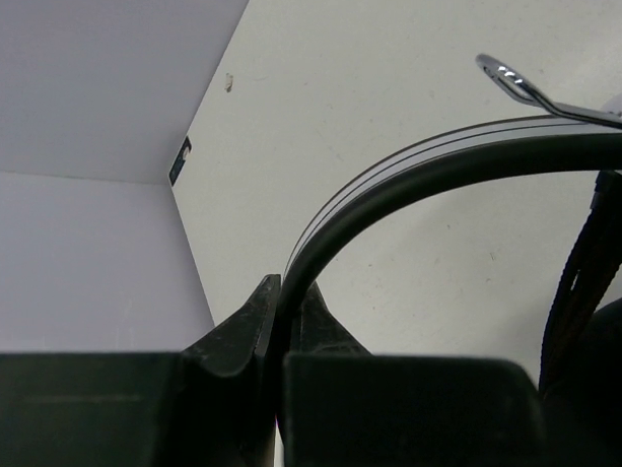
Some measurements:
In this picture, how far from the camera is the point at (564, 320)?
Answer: 153 mm
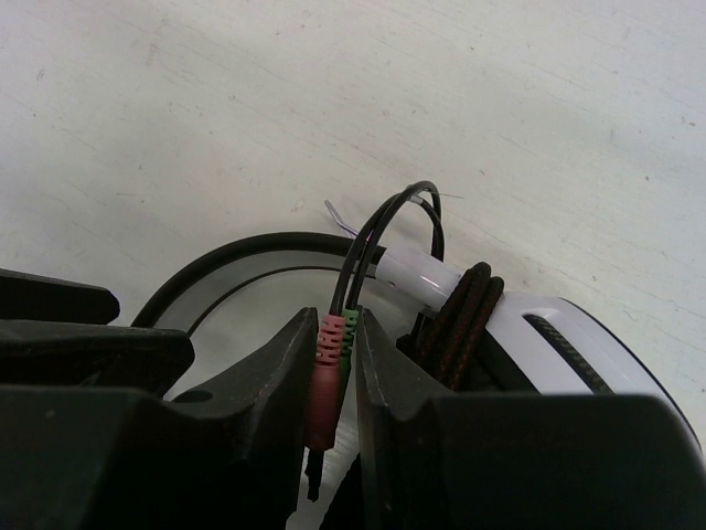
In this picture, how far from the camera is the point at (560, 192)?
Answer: 209 mm
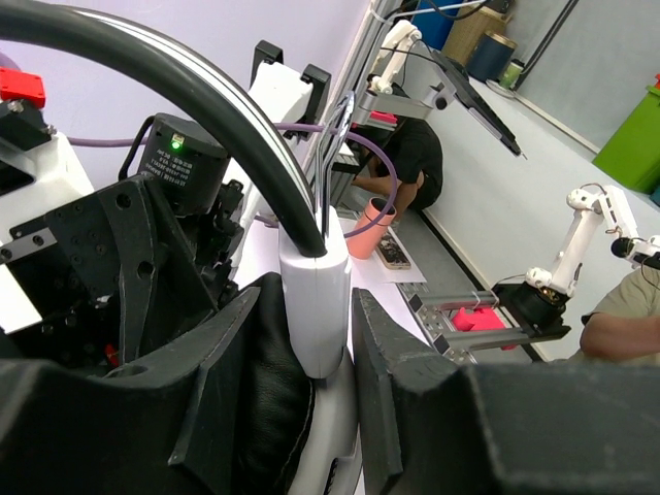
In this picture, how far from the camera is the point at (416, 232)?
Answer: 2797 mm
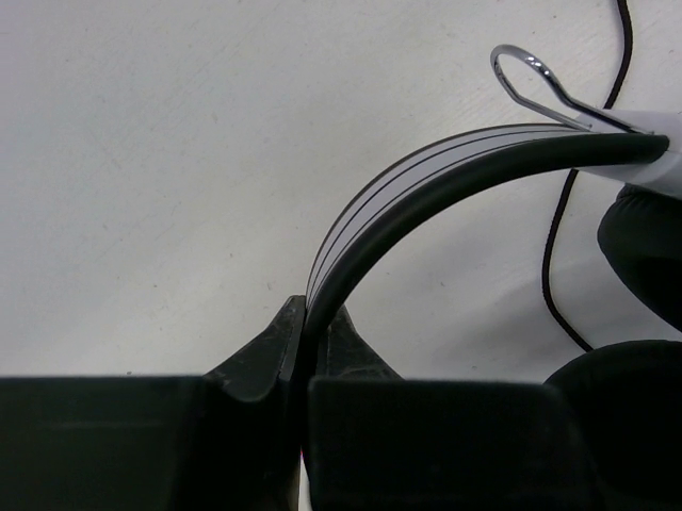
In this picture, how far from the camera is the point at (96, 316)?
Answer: 440 mm
